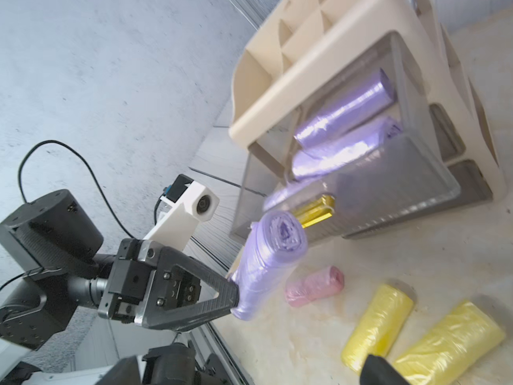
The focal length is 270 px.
Suppose both were swapped for identical balls at the same spots. Which ball would appear larger, the pink roll or the gold handle?
Answer:
The gold handle.
Would the pink roll need a longer hook than the gold handle to pull it in to the camera?
Answer:
Yes.
